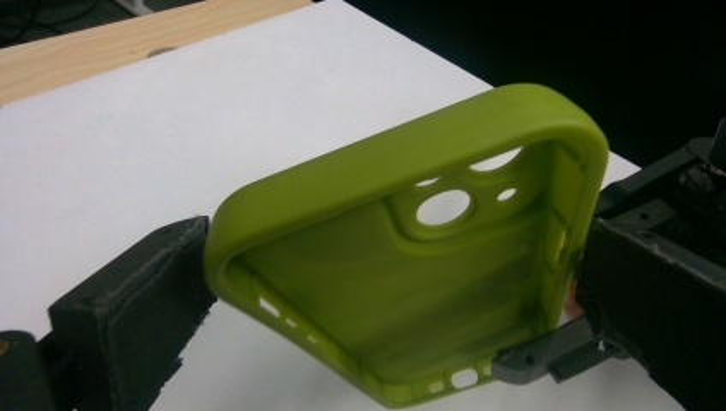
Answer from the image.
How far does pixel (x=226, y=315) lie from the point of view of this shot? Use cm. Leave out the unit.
20.4
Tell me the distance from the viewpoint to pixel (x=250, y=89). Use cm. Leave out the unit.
33.2
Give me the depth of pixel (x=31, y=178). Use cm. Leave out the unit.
22.6
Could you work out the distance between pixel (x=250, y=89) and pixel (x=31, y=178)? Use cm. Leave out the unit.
17.2
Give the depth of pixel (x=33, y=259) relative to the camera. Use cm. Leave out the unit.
19.7
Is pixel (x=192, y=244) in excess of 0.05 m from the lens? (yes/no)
Yes
